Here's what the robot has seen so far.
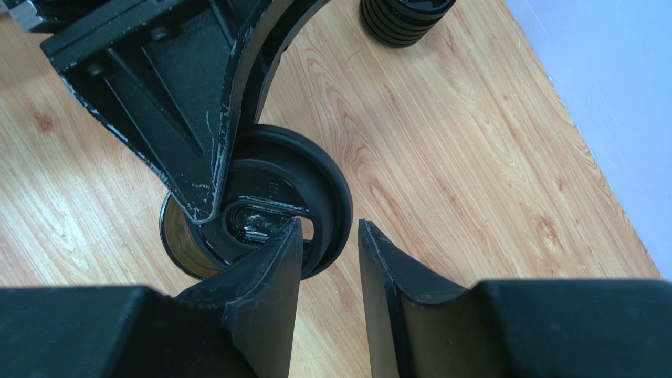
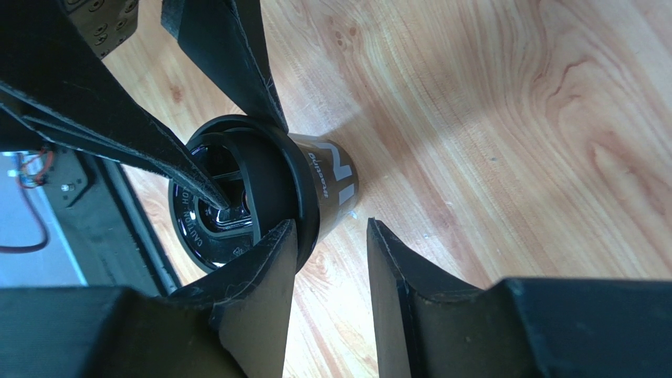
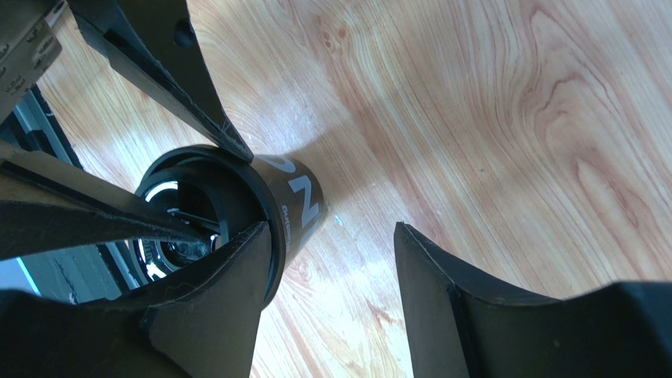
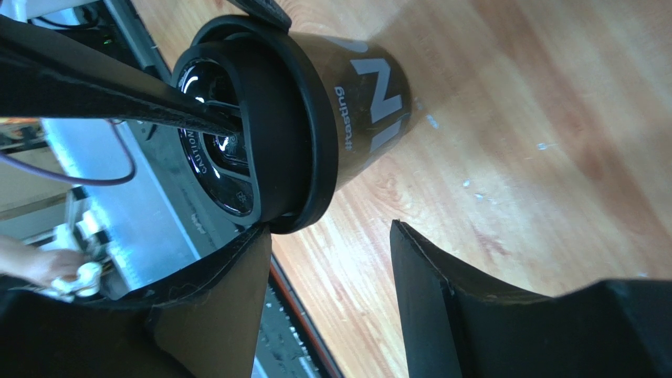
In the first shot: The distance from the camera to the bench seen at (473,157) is 44.1 cm.
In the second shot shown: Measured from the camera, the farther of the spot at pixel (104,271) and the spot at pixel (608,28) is the spot at pixel (104,271).
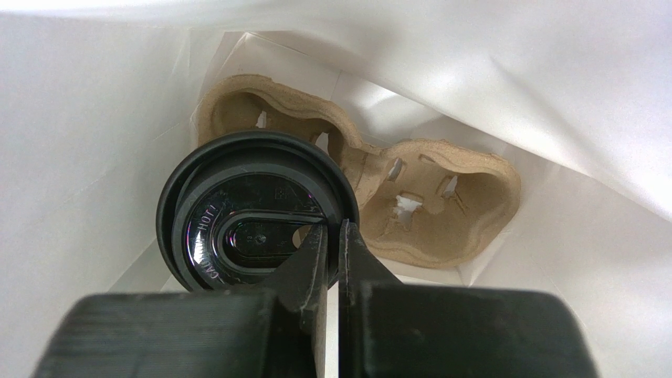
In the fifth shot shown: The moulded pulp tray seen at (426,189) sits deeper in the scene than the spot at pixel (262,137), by 12.8 cm.
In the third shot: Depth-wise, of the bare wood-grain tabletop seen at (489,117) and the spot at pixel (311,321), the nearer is the bare wood-grain tabletop seen at (489,117).
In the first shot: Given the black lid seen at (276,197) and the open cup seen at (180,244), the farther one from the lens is the open cup.
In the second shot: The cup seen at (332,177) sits 19.3 cm from the camera.
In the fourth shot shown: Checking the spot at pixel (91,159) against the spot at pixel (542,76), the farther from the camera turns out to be the spot at pixel (91,159).
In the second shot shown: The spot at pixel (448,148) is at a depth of 21.2 cm.
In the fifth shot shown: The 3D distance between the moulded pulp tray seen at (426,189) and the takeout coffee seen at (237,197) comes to 17.2 cm.
